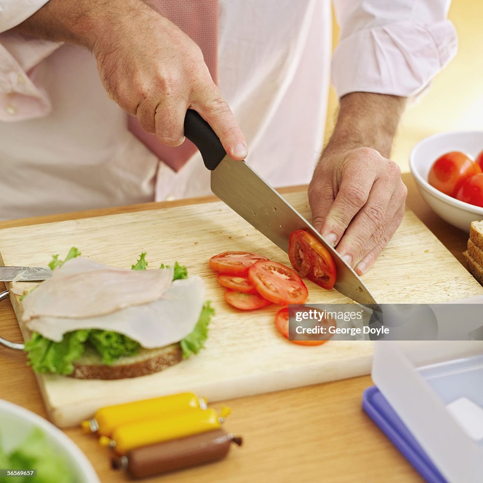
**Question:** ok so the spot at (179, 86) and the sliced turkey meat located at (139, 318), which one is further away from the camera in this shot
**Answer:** the spot at (179, 86)

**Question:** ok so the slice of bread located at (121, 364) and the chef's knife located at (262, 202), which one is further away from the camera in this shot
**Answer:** the chef's knife

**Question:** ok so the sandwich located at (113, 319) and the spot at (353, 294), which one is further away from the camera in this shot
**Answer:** the spot at (353, 294)

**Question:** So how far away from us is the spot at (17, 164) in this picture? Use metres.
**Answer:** 1.012 metres

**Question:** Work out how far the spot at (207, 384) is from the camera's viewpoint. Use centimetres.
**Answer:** 68.6 centimetres

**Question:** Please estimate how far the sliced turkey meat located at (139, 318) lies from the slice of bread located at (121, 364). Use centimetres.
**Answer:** 3.7 centimetres

